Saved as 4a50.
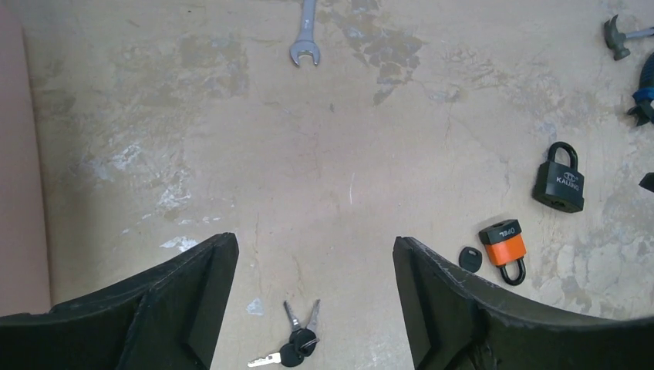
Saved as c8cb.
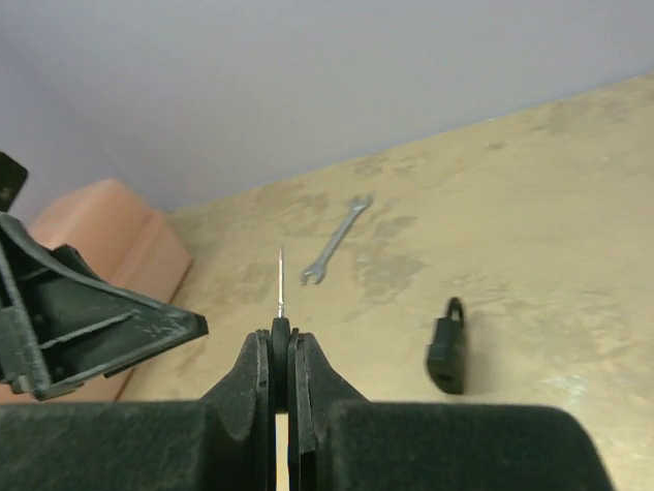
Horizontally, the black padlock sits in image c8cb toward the right.
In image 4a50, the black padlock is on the right.
